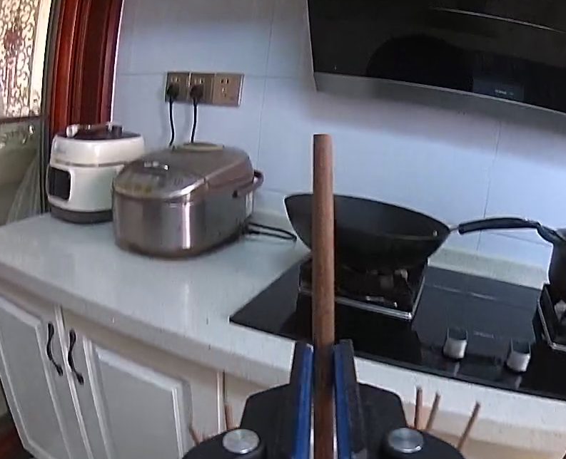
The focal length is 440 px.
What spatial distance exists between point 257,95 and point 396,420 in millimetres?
1121

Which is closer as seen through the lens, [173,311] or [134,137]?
[173,311]

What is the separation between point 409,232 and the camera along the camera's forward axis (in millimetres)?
842

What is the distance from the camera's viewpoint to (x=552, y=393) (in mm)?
506

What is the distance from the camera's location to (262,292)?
30.38 inches

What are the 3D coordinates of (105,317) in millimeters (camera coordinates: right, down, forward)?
(-302, 144, 690)

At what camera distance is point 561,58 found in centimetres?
67.9

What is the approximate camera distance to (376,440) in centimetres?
8.0

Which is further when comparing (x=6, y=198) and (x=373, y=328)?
(x=6, y=198)

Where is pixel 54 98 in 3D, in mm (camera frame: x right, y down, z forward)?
(-724, -415, 1210)

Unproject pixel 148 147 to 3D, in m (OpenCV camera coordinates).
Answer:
(-0.417, -0.252, 1.299)

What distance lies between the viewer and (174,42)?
1.195 metres

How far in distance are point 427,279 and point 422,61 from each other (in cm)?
46.0

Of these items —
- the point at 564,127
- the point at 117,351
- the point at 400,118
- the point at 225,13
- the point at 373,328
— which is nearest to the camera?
the point at 373,328

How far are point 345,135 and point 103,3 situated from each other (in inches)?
35.58

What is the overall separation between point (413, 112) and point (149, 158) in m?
0.612

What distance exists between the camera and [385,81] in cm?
89.5

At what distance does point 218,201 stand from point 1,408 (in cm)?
112.5

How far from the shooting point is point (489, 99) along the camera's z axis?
2.752 ft

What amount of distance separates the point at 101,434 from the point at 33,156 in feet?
2.939

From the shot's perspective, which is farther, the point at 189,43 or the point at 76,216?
the point at 189,43

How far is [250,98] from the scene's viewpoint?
1.138 meters

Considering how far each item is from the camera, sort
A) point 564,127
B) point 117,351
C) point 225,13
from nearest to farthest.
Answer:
point 117,351 → point 564,127 → point 225,13
